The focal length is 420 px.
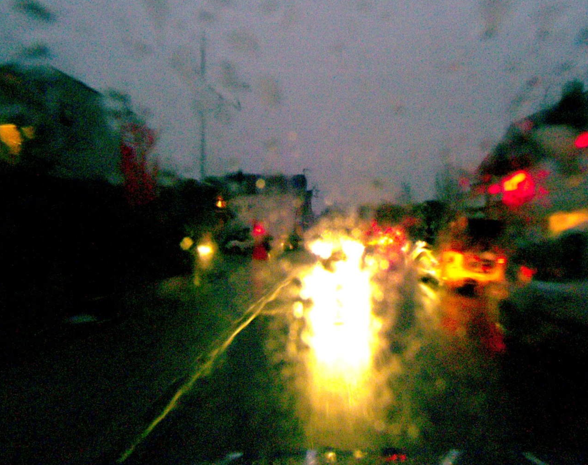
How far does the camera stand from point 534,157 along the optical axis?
91.5 ft

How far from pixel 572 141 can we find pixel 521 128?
14.5 m

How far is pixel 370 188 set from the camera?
4863cm

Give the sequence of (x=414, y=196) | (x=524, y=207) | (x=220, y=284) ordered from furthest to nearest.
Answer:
(x=414, y=196)
(x=524, y=207)
(x=220, y=284)

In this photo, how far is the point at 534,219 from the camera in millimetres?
20675

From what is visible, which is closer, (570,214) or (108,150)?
(570,214)

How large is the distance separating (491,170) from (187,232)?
95.3 ft

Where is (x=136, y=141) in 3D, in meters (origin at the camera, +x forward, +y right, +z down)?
(20.14, -7.38, -4.23)

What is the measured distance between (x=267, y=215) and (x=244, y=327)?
4047 centimetres

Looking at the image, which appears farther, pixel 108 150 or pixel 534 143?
pixel 108 150

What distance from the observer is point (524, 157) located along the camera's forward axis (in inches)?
1107

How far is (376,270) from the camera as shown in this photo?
19240 mm

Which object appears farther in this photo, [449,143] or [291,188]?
[291,188]

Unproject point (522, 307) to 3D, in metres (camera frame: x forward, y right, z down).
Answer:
(5.02, 2.78, 0.91)

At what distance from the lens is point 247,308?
988 centimetres

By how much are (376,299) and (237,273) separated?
28.8 feet

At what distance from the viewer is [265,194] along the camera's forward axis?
48151 mm

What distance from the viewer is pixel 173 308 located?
413 inches

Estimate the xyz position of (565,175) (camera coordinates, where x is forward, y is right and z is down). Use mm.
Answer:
(17547, 11570, -2414)

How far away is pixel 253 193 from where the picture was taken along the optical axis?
48.1m

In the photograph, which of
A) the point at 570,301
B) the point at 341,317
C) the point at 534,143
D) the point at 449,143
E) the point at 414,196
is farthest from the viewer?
the point at 414,196

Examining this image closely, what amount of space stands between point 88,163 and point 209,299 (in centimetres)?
2235

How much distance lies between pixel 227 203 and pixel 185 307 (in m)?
40.1
